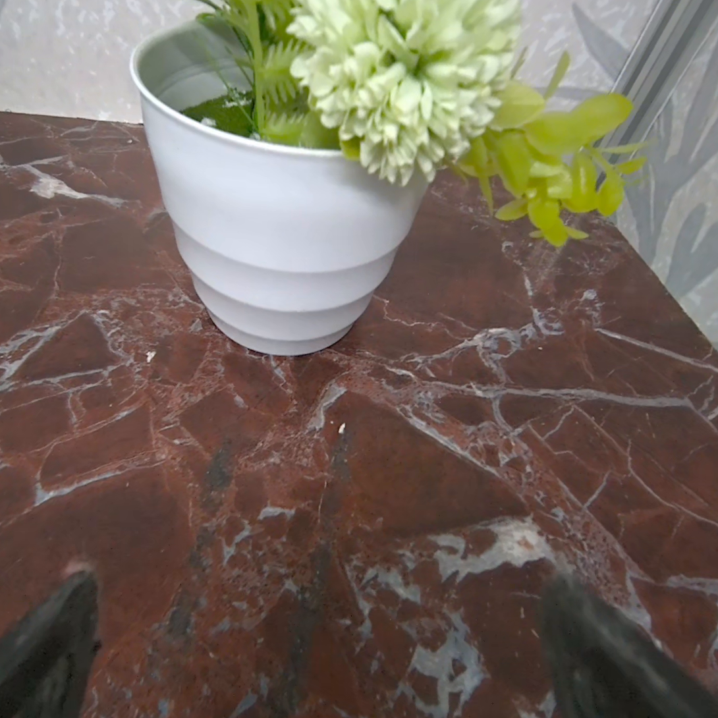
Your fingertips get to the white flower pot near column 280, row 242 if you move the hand 15 millimeters to the left, 44 millimeters up and 100 millimeters forward.
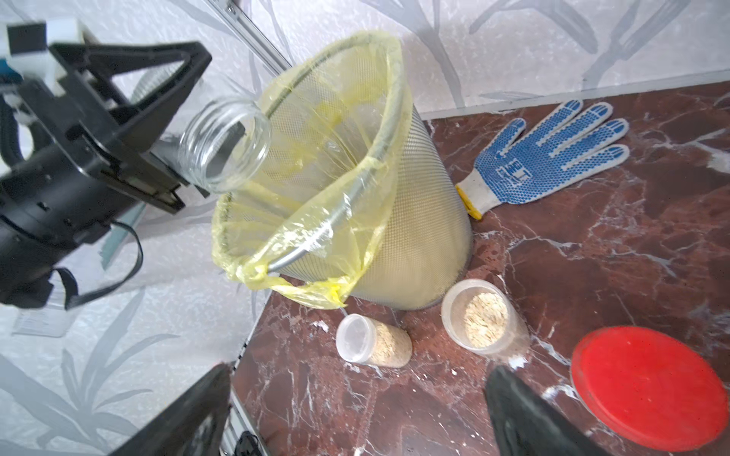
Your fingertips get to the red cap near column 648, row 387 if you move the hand 186 millimeters to the right, 70 millimeters down and 44 millimeters forward.
